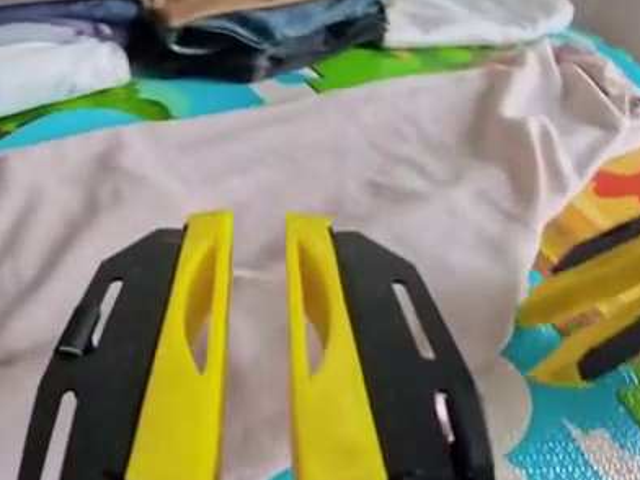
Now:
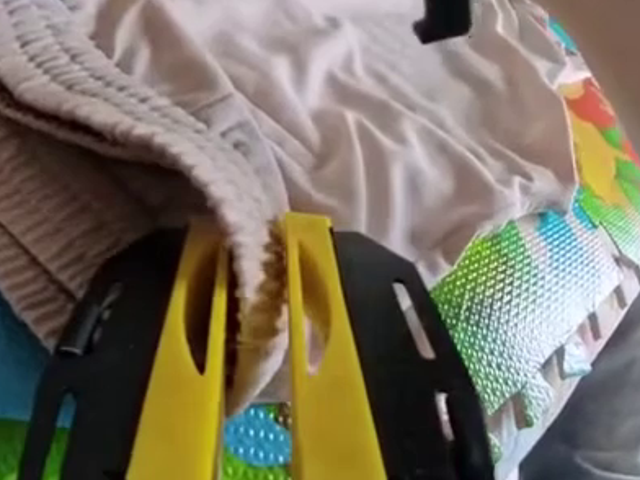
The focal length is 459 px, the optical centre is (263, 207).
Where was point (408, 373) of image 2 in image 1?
on the gripper
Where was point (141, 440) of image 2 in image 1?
on the gripper
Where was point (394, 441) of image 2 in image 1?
on the gripper
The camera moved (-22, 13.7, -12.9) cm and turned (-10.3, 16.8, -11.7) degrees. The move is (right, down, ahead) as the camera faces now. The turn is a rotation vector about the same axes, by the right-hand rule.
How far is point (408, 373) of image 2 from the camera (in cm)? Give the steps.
In image 1: it moves with the camera, so can't triangulate
Depth ≈ 7.7 cm
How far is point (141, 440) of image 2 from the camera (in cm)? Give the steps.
In image 1: it moves with the camera, so can't triangulate
Depth ≈ 6.6 cm
